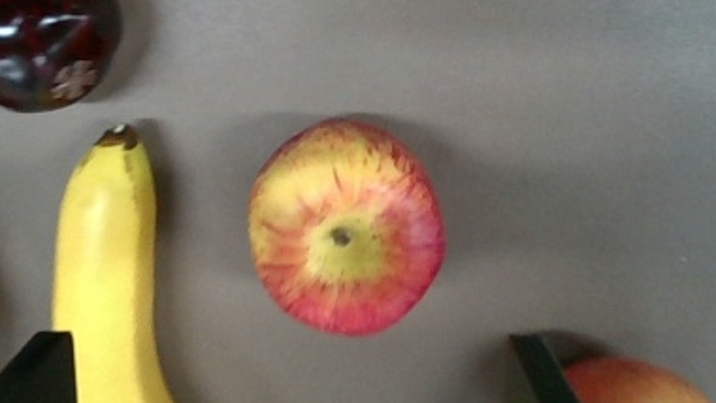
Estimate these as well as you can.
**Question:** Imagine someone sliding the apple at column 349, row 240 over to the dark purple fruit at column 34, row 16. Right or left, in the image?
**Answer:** left

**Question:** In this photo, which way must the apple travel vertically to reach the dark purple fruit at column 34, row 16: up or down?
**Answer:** up

